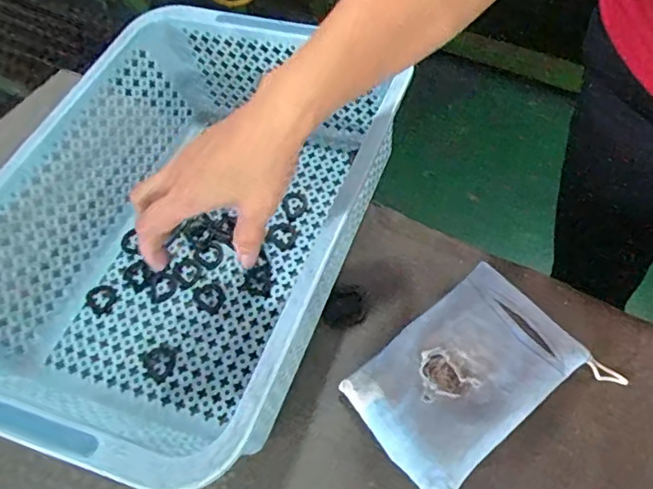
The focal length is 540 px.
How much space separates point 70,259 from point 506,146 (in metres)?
0.45

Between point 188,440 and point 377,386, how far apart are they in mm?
154

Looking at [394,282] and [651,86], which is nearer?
[651,86]

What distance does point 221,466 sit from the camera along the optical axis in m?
0.33

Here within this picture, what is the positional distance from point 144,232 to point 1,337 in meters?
0.21

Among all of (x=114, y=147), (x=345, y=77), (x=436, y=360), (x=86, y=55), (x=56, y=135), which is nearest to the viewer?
(x=345, y=77)

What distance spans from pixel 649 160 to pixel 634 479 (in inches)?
11.51

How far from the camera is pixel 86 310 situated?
549 mm

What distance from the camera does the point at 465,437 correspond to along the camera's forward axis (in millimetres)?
386

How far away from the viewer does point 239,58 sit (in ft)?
1.88

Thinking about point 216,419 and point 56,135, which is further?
point 56,135

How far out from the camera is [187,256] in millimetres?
553

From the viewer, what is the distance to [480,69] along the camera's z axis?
1.817 feet

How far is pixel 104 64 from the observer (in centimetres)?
55.2

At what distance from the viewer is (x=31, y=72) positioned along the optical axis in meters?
1.24

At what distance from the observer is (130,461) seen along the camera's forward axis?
34.6 centimetres

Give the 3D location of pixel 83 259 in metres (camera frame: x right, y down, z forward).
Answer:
(-0.218, 0.011, 0.559)

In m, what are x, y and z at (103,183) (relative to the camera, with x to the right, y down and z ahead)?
(-0.206, -0.060, 0.564)

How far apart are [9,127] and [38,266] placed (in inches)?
11.34

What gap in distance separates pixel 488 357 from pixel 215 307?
250 mm

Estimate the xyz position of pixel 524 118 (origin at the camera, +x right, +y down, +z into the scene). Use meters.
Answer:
(0.228, -0.144, 0.578)

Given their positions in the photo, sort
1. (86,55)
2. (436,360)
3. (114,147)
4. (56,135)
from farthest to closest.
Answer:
1. (86,55)
2. (114,147)
3. (56,135)
4. (436,360)

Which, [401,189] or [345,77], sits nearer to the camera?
[345,77]
